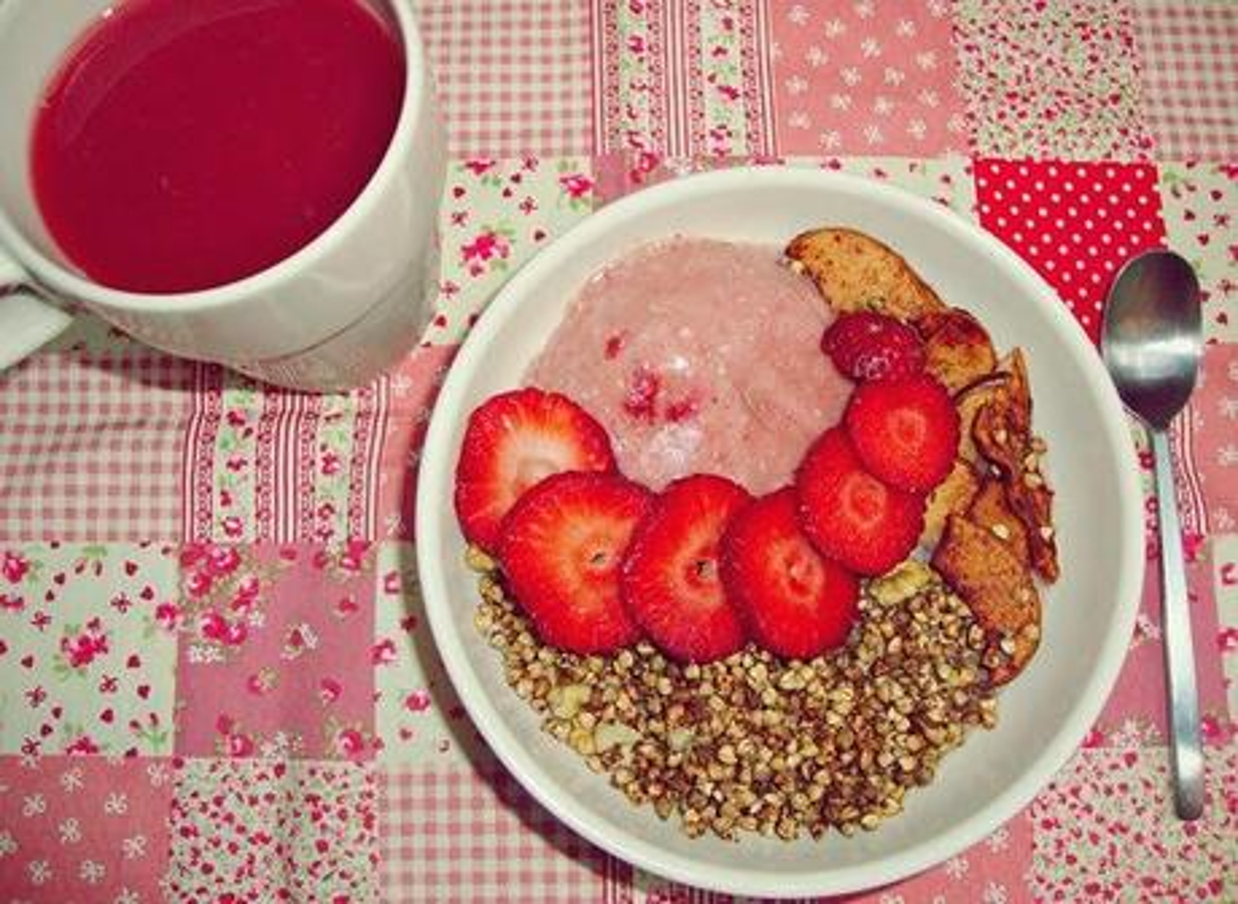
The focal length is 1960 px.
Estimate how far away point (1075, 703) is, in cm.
42.1
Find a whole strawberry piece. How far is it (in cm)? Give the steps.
Location: (684, 571)
Edges: (682, 660), (687, 477)
Apparent span = √((687 − 682)² + (660 − 477)²) = 183 px
Physical span ≈ 3.9 cm
Distance from the camera = focal length × physical span / apparent span = 1960 × 3.9 / 183 = 41.8 cm
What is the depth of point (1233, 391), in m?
0.50
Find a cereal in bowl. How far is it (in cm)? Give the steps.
Location: (757, 547)
Edges: (741, 832), (773, 251)
Apparent span = √((773 − 741)² + (832 − 251)²) = 582 px
Physical span ≈ 12.8 cm
Distance from the camera = focal length × physical span / apparent span = 1960 × 12.8 / 582 = 43.1 cm
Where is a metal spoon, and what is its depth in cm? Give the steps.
Location: (1161, 396)
Edges: (1150, 251), (1188, 816)
Apparent span = √((1188 − 1150)² + (816 − 251)²) = 566 px
Physical span ≈ 14.2 cm
Distance from the camera = focal length × physical span / apparent span = 1960 × 14.2 / 566 = 49.2 cm
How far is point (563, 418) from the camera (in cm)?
43.1
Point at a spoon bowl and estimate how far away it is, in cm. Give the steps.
Location: (1153, 334)
Edges: (1153, 426), (1155, 251)
Apparent span = √((1155 − 1153)² + (426 − 251)²) = 175 px
Physical span ≈ 4.4 cm
Distance from the camera = focal length × physical span / apparent span = 1960 × 4.4 / 175 = 49.3 cm
